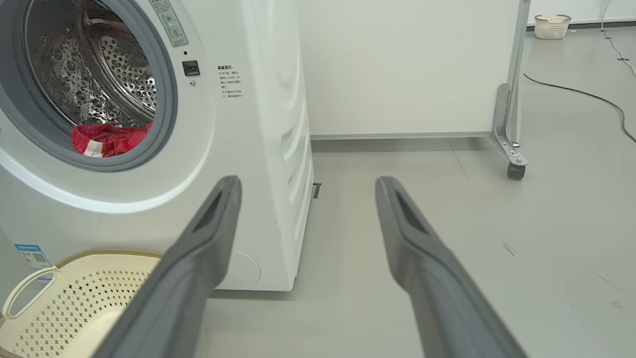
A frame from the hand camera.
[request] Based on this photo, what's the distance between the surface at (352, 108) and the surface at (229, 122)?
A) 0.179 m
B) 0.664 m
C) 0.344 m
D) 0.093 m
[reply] B
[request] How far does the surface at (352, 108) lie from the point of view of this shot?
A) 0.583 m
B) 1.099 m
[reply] B
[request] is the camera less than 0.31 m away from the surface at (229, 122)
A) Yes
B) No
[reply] B
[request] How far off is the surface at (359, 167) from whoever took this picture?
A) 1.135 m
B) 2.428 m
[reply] A
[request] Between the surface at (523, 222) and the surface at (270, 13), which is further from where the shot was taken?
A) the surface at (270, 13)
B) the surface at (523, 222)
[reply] B
